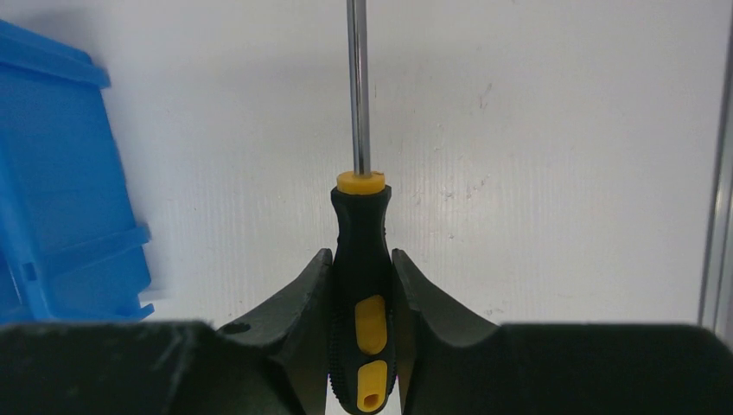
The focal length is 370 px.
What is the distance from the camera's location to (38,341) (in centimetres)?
3.4

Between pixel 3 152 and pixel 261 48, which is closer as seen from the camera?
pixel 3 152

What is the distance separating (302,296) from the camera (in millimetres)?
89

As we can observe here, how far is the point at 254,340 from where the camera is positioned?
33 mm

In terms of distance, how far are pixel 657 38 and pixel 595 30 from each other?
0.05m

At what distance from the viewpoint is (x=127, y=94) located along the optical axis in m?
0.32

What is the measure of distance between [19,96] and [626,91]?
0.44 metres

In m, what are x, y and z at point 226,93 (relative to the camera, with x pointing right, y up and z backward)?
(-0.119, 0.099, -0.315)

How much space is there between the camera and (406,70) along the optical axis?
0.31 meters

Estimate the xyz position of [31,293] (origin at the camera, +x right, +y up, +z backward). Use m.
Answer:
(-0.201, -0.049, -0.221)

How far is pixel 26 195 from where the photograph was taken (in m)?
0.22

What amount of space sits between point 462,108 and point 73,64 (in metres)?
0.30

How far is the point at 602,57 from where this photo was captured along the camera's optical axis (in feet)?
0.98

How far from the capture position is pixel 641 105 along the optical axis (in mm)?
305

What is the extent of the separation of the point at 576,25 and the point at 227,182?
0.32 m

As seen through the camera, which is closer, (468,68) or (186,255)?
(468,68)

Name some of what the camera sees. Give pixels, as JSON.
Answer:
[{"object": "rail", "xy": [720, 174]}, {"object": "screwdriver", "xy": [363, 286]}]

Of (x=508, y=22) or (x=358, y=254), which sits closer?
(x=358, y=254)
